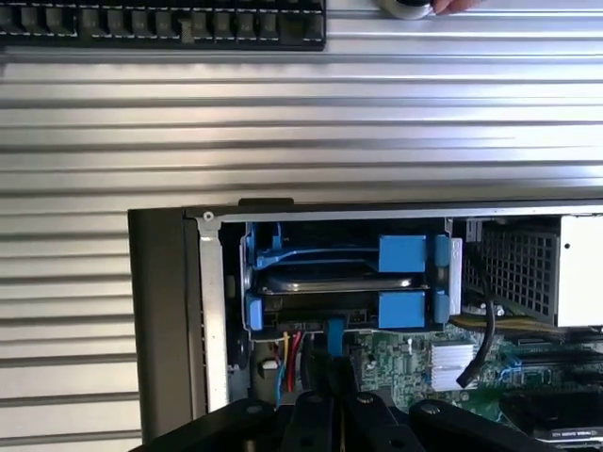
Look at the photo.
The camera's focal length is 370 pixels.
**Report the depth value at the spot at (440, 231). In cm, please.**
20.9

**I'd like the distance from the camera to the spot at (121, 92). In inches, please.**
13.5

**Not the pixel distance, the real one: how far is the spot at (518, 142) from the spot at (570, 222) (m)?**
0.202

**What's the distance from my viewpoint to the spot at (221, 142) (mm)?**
352

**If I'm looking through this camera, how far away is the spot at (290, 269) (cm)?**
23.0

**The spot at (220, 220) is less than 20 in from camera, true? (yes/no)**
yes

